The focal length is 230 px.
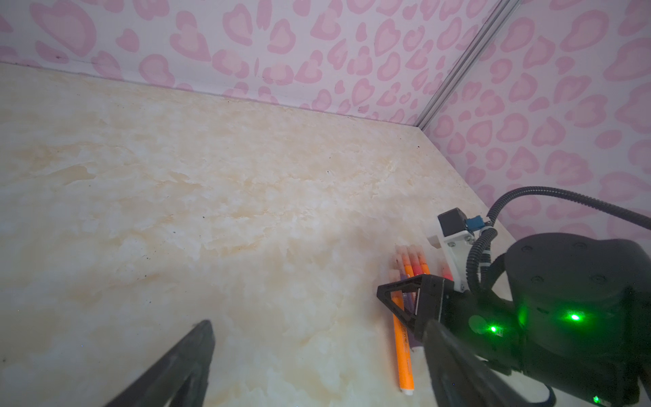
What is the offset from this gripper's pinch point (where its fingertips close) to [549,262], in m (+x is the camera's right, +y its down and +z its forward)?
(0.162, -0.012, 0.064)

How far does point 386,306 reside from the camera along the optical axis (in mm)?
303

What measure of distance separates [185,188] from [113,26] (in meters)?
0.310

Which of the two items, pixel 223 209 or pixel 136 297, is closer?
pixel 136 297

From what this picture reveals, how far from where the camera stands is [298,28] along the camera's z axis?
1.597 ft

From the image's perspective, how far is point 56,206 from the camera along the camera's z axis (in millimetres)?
257

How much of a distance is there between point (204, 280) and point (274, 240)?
0.099 metres

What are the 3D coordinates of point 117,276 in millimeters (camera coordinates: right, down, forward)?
(-209, 72, 239)

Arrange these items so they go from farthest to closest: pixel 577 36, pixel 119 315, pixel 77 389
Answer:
pixel 577 36 > pixel 119 315 > pixel 77 389

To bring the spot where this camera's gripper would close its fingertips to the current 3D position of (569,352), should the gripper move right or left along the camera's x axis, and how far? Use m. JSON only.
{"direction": "right", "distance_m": 0.171}

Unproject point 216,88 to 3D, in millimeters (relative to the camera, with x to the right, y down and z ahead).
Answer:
(-224, -239, 510)

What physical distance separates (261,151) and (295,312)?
278mm

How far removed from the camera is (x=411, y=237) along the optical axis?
438 millimetres

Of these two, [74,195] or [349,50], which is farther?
[349,50]

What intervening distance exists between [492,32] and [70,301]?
0.974m

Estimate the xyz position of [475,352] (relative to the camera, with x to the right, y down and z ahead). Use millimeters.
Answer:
(149, 132, 214)

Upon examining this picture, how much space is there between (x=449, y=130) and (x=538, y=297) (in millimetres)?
739

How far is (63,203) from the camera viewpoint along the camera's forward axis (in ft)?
0.859

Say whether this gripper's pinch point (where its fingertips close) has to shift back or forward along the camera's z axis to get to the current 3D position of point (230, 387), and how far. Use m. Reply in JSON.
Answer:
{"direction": "forward", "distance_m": 0.123}

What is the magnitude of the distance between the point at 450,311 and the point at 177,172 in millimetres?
391

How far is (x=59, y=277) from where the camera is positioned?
0.727 ft

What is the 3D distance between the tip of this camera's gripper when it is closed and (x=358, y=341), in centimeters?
22.7

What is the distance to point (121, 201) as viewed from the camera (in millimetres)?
286

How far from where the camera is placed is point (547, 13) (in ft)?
1.780

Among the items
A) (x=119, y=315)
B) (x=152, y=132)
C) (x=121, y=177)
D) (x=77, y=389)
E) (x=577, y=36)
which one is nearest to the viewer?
(x=77, y=389)

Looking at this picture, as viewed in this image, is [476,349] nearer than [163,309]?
Yes

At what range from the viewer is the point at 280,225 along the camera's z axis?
0.348 meters
